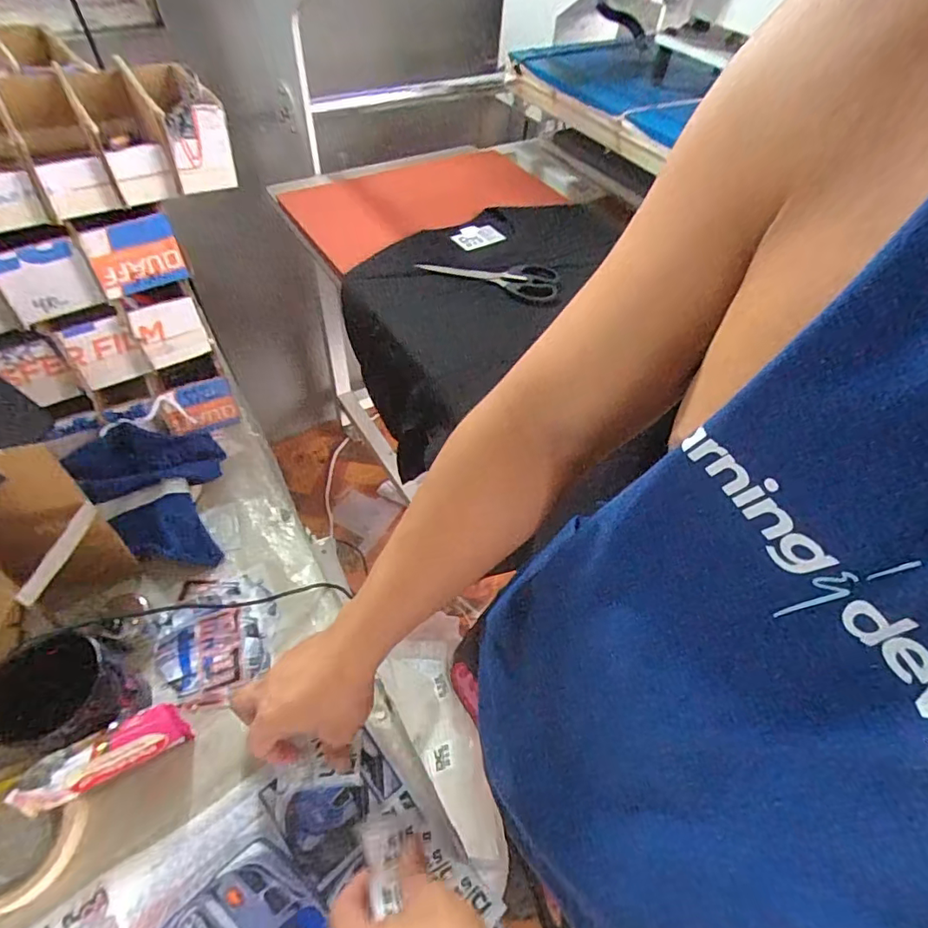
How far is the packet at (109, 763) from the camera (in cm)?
41.0
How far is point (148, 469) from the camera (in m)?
0.547
